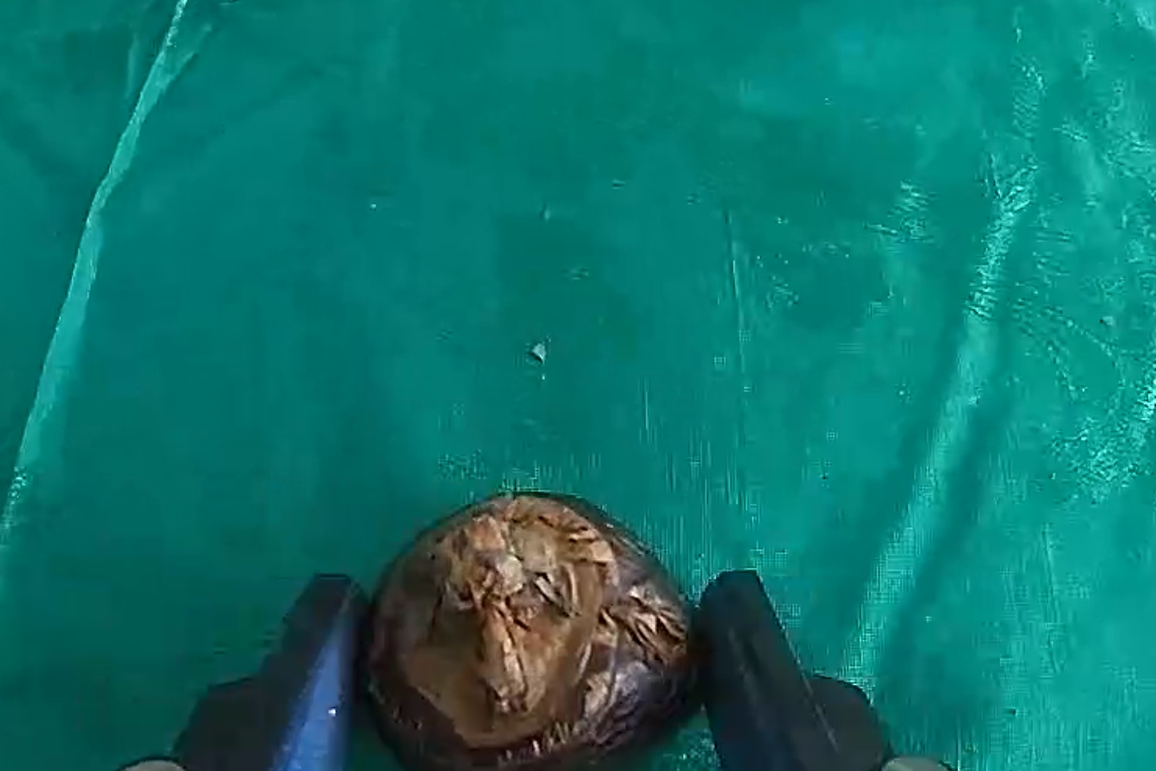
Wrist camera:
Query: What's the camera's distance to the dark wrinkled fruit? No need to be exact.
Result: 4 in
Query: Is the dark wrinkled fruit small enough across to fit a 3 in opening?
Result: Yep
